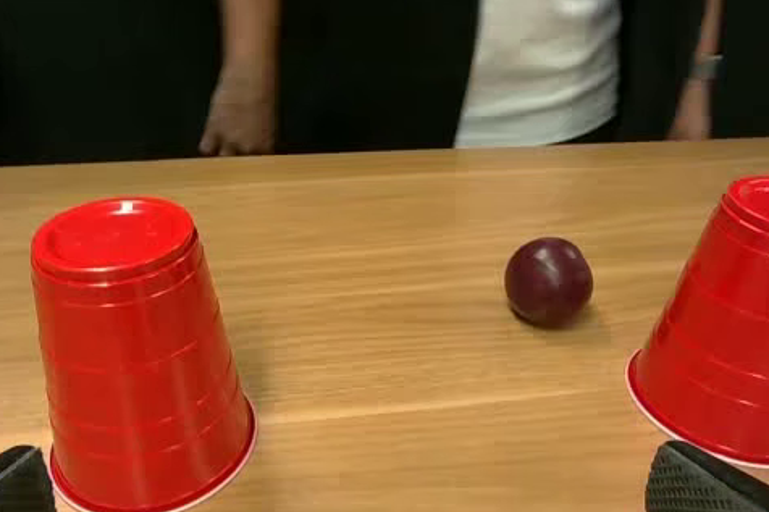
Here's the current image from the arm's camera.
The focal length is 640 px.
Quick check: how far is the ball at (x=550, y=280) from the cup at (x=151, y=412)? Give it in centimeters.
Around 23.0 cm.
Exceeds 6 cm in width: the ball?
No.
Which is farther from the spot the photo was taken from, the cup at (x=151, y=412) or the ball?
The ball.
